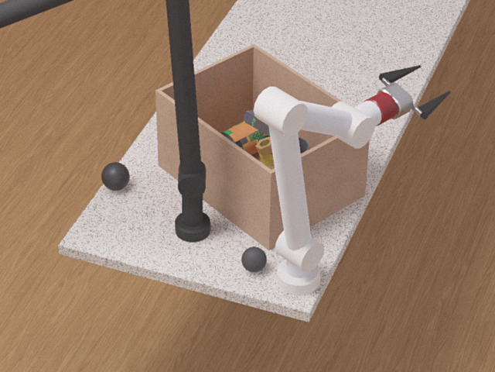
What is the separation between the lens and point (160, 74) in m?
4.924

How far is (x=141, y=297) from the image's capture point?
4089mm

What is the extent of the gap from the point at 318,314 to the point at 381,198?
542mm

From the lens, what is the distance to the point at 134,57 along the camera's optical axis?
5000 mm

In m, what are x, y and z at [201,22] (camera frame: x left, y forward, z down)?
(0.161, 5.172, -0.568)

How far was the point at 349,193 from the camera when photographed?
341.2cm

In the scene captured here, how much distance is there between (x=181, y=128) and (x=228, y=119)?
48.4cm

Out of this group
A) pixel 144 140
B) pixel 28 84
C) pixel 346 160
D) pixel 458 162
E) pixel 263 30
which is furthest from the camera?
pixel 28 84

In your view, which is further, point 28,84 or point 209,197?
point 28,84

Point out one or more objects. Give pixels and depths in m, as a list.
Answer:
- ball (254,259): 3.213 m

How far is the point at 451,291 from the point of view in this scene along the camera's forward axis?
13.529 feet

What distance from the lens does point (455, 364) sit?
390.4 cm

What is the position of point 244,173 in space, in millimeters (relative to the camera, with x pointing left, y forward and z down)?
(8, 3252, -28)

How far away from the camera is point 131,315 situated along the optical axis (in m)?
4.034

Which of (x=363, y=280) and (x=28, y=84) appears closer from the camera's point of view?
(x=363, y=280)

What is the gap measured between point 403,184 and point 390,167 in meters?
0.089

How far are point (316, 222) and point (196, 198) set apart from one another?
0.983 feet

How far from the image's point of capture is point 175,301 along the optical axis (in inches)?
160.57
